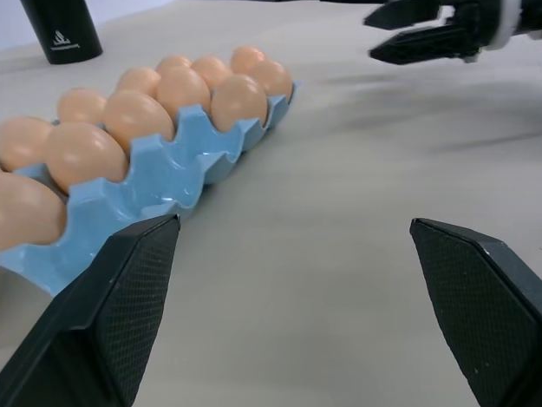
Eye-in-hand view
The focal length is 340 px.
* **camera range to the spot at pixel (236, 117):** 22.9 centimeters
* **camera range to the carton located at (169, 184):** 18.4 centimeters
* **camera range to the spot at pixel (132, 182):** 17.4 centimeters
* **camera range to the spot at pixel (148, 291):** 7.7 centimeters
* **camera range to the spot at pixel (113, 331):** 6.1 centimeters
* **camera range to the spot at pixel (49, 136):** 17.2 centimeters
